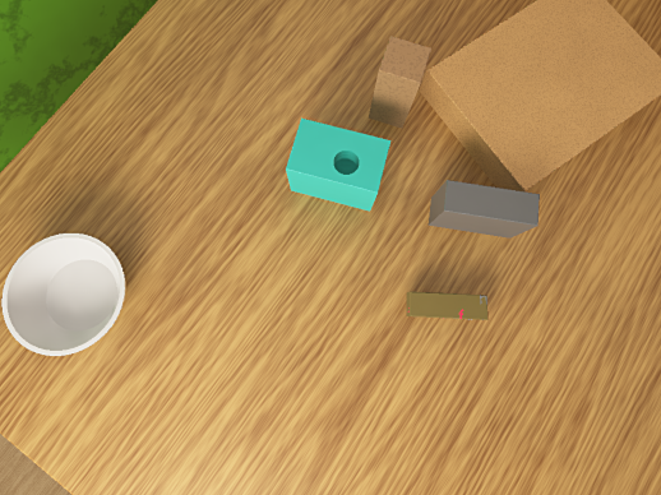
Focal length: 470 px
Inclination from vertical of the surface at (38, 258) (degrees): 24
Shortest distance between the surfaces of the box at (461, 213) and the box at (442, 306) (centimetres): 6.0
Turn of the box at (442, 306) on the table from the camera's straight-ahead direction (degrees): 88
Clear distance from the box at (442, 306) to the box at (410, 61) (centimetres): 16.6
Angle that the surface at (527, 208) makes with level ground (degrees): 0
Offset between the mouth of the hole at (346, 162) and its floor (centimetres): 2.2
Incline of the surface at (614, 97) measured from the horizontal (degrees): 0
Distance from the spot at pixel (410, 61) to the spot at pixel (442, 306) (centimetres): 21.6
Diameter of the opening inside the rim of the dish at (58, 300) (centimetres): 9.6
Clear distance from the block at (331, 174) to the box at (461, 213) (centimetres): 5.5
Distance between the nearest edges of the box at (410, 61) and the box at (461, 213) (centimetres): 7.8
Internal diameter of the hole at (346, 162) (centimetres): 2.2
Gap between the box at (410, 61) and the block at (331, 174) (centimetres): 4.5
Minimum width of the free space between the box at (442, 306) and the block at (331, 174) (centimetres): 8.6
